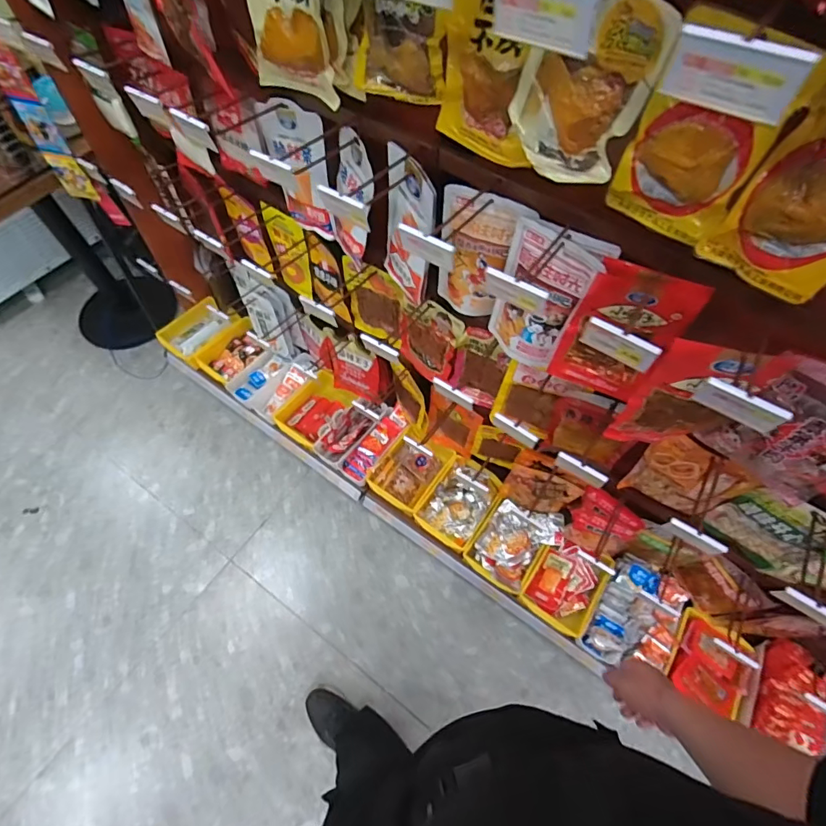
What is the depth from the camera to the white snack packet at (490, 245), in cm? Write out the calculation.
Opposite edges: (470, 187), (470, 317)
True span across the view ≈ 22.5 cm
Apparent span = 317 − 187 = 130 px
Focal length ≈ 460 px
Depth = focal length × true span / apparent span = 460 × 22.5 / 130 = 79.6 cm
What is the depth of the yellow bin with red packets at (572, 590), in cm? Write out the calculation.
Opposite edges: (584, 550), (547, 624)
True span across the view ≈ 22.9 cm
Apparent span = √((584 − 547)² + (624 − 550)²) = 83 px
Depth = focal length × true span / apparent span = 460 × 22.9 / 83 = 126.9 cm
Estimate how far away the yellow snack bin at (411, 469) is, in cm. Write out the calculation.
Opposite edges: (434, 442), (387, 502)
True span across the view ≈ 23.6 cm
Apparent span = √((434 − 387)² + (502 − 442)²) = 76 px
Depth = focal length × true span / apparent span = 460 × 23.6 / 76 = 142.8 cm
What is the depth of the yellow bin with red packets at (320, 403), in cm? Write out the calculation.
Opposite edges: (332, 376), (282, 431)
True span across the view ≈ 24.3 cm
Apparent span = √((332 − 282)² + (431 − 376)²) = 74 px
Depth = focal length × true span / apparent span = 460 × 24.3 / 74 = 151.1 cm
